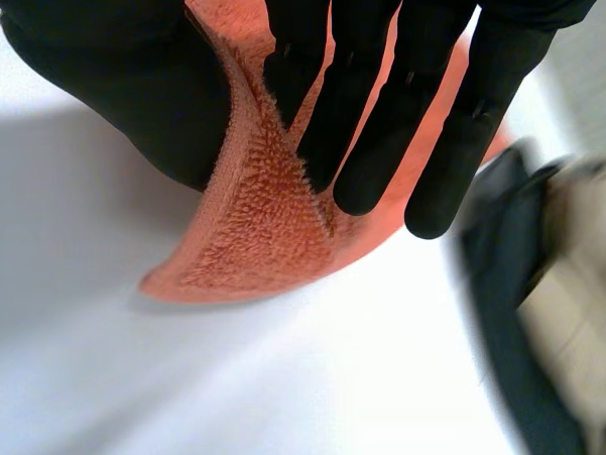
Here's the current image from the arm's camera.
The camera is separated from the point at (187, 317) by 0.158 metres.
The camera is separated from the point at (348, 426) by 0.196 metres.
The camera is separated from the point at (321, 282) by 0.206 metres.
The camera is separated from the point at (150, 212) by 0.158 metres.
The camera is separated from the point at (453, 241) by 0.295 metres.
